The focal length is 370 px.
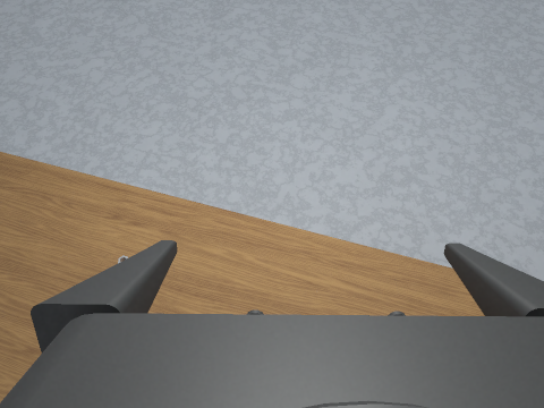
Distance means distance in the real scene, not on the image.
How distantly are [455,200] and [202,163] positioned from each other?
1.04 m

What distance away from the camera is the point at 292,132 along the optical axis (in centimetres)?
167.8

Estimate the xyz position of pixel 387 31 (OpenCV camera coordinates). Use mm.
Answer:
(669, -1003, 2126)

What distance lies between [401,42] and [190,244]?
199.5 cm

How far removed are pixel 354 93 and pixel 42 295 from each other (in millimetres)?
1640

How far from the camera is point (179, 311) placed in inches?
18.76

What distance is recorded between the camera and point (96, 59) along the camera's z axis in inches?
80.01

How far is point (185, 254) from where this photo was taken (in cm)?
52.2

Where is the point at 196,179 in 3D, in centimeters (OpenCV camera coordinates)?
(-30.7, -10.0, 153.8)

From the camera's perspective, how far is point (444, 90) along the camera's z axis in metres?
1.82

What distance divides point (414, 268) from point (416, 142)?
126.1cm

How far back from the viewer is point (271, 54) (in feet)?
6.62

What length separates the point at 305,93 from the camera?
6.000 feet

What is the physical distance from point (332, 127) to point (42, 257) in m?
1.37

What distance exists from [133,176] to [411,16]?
6.121 ft

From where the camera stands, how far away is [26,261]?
0.53 m

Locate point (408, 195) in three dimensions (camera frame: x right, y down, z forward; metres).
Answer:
(0.545, -0.034, 1.457)

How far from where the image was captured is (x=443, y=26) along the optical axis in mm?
2141
